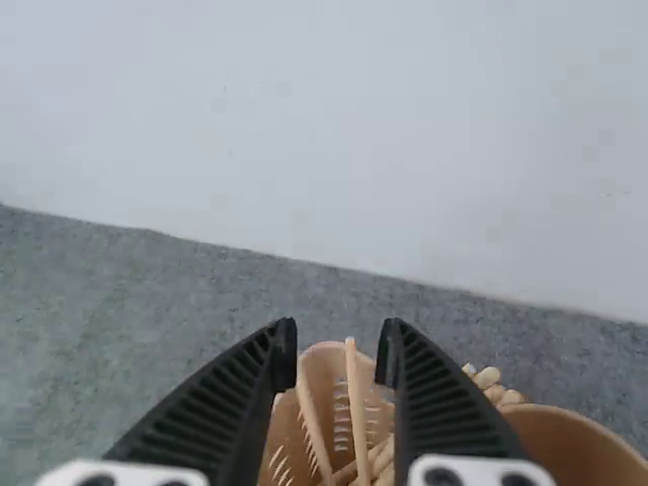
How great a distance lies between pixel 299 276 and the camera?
42.8 cm

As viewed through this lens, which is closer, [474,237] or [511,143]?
[511,143]

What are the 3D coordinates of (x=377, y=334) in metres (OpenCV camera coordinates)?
(0.037, 0.078, 0.389)

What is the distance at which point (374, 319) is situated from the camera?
39.9 cm

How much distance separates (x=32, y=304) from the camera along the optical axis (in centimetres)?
40.7

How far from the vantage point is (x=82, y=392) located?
35.4 cm

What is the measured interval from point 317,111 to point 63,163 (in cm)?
27.9

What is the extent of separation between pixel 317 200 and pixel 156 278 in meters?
0.17

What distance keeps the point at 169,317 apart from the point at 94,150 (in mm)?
175

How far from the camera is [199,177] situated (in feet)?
1.39

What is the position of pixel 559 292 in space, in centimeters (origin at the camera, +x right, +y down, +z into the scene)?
(20.8, 4.5, 42.2)

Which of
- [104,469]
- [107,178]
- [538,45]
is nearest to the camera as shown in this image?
[104,469]

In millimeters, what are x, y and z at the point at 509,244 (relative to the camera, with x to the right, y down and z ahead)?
(152, 1, 395)

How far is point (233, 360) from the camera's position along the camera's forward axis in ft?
0.34

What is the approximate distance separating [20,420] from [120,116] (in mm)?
252

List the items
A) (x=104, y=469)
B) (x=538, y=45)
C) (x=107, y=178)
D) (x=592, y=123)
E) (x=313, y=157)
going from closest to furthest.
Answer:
(x=104, y=469) < (x=538, y=45) < (x=592, y=123) < (x=313, y=157) < (x=107, y=178)

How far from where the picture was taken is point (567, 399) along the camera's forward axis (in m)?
0.35

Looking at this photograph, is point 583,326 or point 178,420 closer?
point 178,420

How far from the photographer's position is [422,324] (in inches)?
15.61

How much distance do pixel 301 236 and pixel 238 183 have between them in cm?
8.0

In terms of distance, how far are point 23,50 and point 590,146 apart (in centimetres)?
43.7

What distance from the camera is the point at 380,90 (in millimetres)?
321

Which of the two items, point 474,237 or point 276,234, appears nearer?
point 474,237
